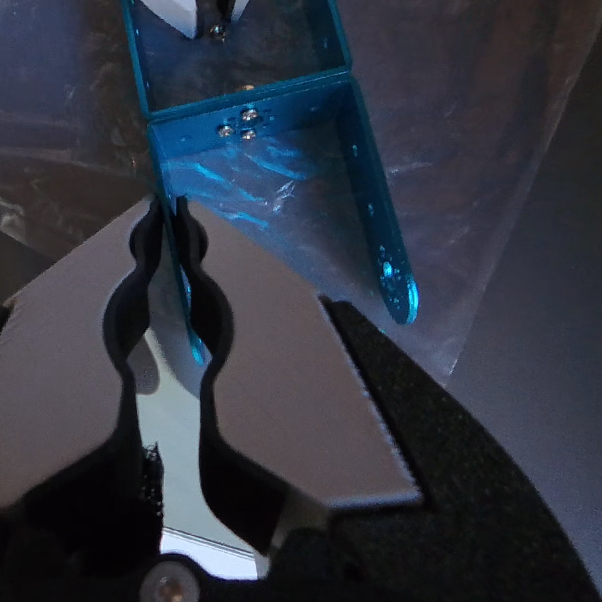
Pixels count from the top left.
Prompt: Give me the range from the camera to the spot at <166, 497>. [centimeters]
Response: 14.8 cm

Prompt: Estimate the distance from the camera to the spot at <275, 4>. [centimeters]
Response: 16.2 cm

Prompt: For this image, determine the depth of the spot at <329, 531>. [centimeters]
Response: 6.6 cm

Prompt: Work out how far the spot at <441, 270> is from the camera's viewpoint. [centimeters]
Response: 16.2 cm

Prompt: What distance separates the spot at <166, 497> from the spot at <296, 345>? [centimeters]
Response: 8.5 cm

Prompt: Compared with the spot at <576, 89>, is the spot at <243, 534> closer to the camera? (yes/no)
Response: yes

